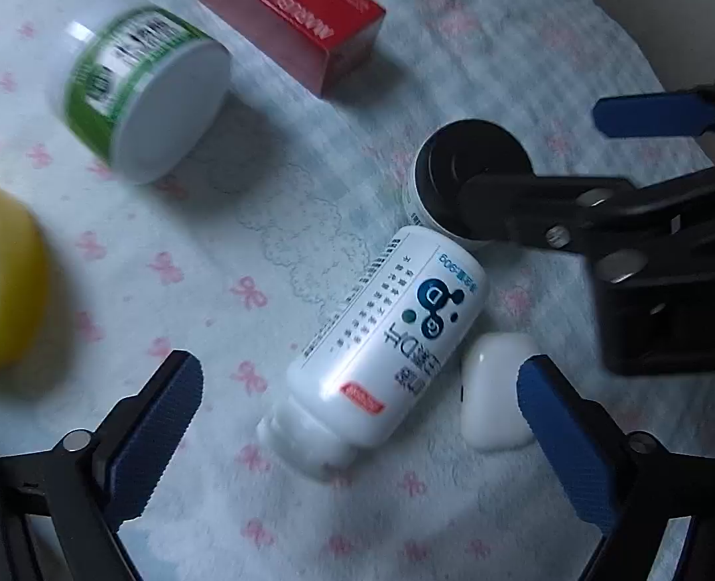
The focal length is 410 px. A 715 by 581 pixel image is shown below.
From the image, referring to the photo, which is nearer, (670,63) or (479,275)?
(479,275)

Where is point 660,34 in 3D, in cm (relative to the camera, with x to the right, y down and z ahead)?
(37.6, -30.0, 32.2)

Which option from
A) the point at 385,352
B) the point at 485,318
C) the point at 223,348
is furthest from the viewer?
the point at 485,318

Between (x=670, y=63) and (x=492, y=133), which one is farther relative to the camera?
(x=670, y=63)

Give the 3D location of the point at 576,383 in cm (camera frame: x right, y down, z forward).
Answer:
(12.1, 5.5, 20.1)

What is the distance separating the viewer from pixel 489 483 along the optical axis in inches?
7.36

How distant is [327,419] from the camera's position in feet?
0.46

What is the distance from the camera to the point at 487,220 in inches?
4.29

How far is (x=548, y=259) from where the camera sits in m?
0.20

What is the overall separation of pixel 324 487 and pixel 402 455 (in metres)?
0.04

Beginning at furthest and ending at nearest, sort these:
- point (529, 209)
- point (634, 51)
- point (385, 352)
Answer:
point (634, 51) → point (385, 352) → point (529, 209)

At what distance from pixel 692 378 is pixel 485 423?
188 millimetres

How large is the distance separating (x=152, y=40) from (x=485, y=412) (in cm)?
20.8

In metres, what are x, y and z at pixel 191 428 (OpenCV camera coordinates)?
(-0.073, 0.063, 0.164)

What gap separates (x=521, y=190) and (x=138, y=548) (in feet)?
0.73

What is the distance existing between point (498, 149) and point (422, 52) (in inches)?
3.48

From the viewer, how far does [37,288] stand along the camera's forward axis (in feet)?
0.48

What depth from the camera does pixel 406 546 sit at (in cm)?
17.7

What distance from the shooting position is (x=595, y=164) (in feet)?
0.72

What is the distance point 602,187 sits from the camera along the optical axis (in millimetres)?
74

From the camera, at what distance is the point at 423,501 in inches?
7.13

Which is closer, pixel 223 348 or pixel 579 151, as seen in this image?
pixel 223 348

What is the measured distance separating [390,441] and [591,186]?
145 millimetres
